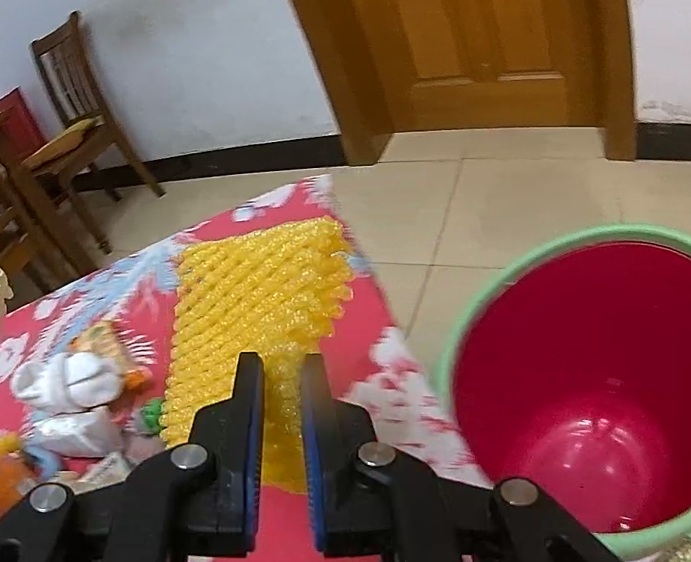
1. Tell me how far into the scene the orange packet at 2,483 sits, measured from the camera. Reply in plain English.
The orange packet at 2,483 lies at roughly 0.211 m from the camera.
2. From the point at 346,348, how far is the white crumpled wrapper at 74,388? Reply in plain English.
Taking depth into account, the point at 346,348 and the white crumpled wrapper at 74,388 are 0.200 m apart.
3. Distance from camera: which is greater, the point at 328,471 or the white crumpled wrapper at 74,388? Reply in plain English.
As for the point at 328,471 and the white crumpled wrapper at 74,388, the farther away is the white crumpled wrapper at 74,388.
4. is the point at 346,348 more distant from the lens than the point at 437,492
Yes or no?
Yes.
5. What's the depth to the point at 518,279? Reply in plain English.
The distance from the camera to the point at 518,279 is 0.347 m.
